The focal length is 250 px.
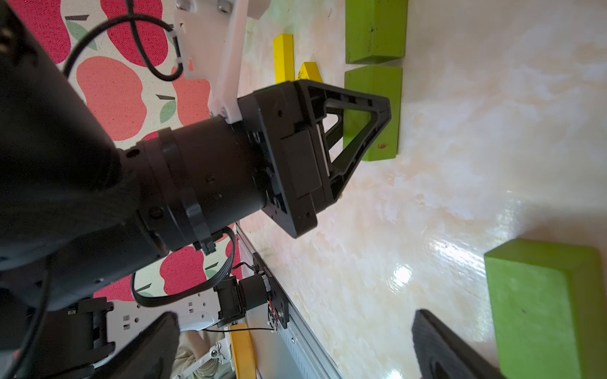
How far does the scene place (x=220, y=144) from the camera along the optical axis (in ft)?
0.362

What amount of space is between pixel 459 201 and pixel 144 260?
0.580ft

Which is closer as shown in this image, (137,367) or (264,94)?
(137,367)

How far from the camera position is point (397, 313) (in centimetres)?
22.2

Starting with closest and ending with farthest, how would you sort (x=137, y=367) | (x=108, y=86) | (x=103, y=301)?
(x=137, y=367) → (x=103, y=301) → (x=108, y=86)

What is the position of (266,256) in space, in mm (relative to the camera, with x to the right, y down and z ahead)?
(-85, 141, 552)

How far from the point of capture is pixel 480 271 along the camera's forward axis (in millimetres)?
155

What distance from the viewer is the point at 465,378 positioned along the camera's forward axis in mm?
71

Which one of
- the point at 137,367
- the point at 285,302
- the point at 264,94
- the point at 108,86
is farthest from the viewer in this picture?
the point at 108,86

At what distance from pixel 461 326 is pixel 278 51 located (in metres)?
0.319

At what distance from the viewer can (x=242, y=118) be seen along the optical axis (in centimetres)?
11.3

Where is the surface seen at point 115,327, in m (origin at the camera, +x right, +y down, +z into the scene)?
(-0.244, 0.166, 0.305)

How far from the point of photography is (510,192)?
0.135 meters

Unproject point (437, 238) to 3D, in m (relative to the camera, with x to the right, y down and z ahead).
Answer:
(0.093, 0.032, 0.177)

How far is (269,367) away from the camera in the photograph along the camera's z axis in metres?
0.685

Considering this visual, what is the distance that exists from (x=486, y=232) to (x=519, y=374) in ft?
0.210

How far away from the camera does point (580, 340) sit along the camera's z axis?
100 millimetres

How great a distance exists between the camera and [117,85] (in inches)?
23.18

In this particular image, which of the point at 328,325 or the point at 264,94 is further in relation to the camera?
the point at 328,325

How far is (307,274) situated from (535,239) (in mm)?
285

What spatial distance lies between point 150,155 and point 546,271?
0.554 feet

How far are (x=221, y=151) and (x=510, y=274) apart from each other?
0.459 ft

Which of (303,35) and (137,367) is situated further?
(303,35)
